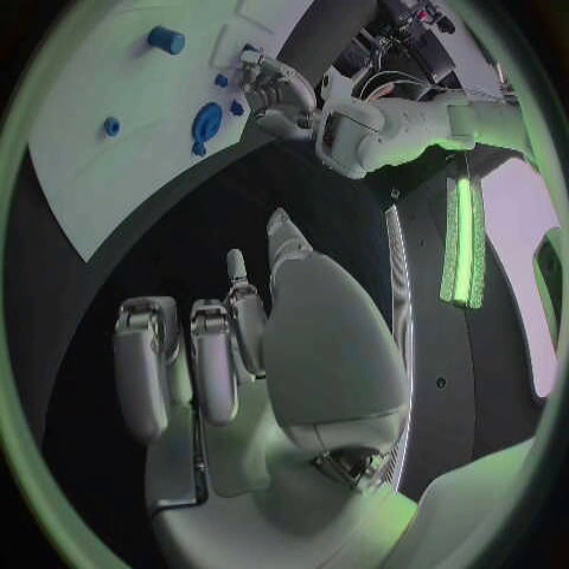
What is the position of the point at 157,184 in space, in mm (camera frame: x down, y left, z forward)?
(-135, 209, 202)

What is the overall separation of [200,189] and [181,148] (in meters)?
0.177

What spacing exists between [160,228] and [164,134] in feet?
0.611

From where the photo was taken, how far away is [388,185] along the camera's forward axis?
2.045m

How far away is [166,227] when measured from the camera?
0.298 meters

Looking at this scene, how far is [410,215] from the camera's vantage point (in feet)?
5.692

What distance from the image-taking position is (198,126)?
0.187 meters

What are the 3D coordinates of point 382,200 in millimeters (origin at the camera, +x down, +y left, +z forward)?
(-1131, -1723, 2244)

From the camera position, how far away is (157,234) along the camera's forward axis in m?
0.282

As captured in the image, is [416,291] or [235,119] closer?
[235,119]

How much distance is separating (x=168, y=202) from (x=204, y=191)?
125 mm

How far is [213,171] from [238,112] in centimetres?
18.3

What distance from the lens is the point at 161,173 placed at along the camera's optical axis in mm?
197

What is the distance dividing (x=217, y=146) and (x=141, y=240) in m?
0.232

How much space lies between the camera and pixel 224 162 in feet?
1.306

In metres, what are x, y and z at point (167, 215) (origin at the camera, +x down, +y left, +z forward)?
(-0.127, 0.260, 0.301)

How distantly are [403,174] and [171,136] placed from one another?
287.9cm

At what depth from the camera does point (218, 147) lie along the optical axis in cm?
29.7

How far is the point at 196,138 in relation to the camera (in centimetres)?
20.4
